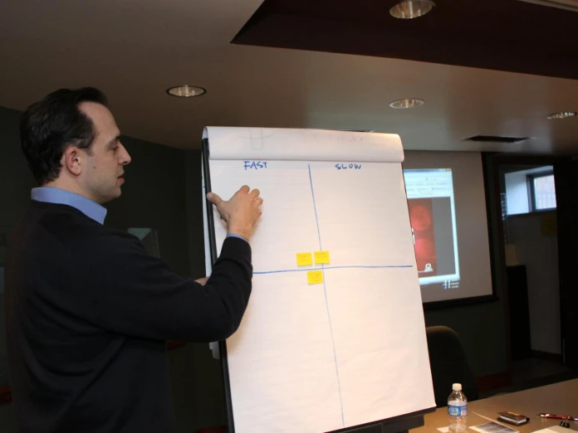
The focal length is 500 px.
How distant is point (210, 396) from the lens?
12.6 ft

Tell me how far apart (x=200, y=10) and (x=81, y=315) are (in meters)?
1.05

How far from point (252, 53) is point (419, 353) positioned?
4.19ft

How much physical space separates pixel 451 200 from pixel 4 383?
3980mm

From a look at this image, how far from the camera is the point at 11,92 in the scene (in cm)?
227

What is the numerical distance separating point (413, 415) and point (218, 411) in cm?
269

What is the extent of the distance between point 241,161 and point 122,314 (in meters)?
0.56

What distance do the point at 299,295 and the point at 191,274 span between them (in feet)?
8.34

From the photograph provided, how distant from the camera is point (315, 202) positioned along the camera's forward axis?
58.4 inches

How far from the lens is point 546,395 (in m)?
2.08

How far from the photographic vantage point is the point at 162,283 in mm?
1063

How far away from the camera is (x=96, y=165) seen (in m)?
1.20

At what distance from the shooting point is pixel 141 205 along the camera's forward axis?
3.42 m

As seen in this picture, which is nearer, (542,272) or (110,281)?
(110,281)

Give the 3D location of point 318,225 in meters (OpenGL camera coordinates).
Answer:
(0.09, -0.03, -1.47)

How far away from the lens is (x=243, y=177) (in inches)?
55.2

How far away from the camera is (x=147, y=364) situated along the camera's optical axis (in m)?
1.14

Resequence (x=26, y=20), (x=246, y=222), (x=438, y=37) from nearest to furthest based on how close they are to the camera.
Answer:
(x=246, y=222), (x=26, y=20), (x=438, y=37)

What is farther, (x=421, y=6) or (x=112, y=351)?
(x=421, y=6)

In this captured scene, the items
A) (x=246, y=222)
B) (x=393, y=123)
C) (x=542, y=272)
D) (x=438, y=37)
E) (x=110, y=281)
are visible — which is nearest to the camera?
(x=110, y=281)

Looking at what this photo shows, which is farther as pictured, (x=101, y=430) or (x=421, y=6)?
(x=421, y=6)

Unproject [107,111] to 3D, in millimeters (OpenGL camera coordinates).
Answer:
(-458, 265, -1243)

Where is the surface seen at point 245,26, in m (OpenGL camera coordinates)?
(-0.16, 0.69, -1.80)
